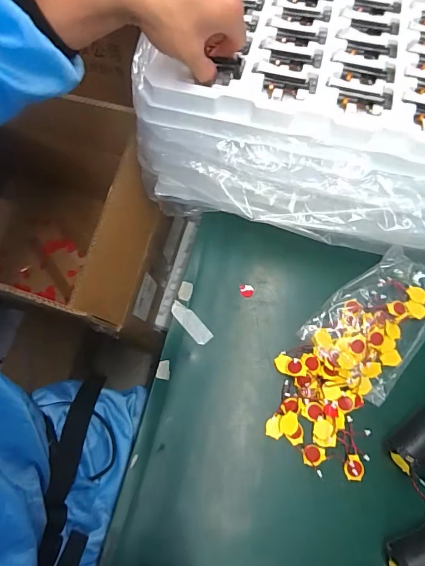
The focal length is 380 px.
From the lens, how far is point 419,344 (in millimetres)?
450

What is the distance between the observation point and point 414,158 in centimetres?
37.2

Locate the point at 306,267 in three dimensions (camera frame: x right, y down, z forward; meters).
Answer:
(0.118, -0.019, 0.474)

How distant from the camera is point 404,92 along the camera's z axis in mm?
385

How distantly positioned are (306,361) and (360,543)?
18.2cm

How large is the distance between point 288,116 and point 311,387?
284 millimetres

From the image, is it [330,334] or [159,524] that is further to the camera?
[330,334]

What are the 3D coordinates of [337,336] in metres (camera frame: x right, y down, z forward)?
(0.144, 0.062, 0.438)

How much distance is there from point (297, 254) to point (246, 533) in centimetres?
31.0

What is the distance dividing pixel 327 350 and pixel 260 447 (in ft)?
0.423

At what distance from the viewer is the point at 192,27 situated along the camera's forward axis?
12.99 inches

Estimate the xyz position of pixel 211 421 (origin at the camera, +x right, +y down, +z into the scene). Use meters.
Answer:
(-0.001, 0.151, 0.412)

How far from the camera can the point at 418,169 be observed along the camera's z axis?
1.246ft

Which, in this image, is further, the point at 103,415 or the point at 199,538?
the point at 103,415

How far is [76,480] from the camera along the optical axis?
479mm

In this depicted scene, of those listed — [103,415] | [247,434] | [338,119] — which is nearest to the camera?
[338,119]

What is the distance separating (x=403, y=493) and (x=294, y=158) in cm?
36.3

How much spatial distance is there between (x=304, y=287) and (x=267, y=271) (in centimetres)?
4.9

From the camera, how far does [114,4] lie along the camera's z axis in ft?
1.014

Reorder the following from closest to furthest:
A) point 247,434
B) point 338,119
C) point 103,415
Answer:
1. point 338,119
2. point 247,434
3. point 103,415

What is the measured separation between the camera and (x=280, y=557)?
1.211ft

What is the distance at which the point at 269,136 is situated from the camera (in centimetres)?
39.0
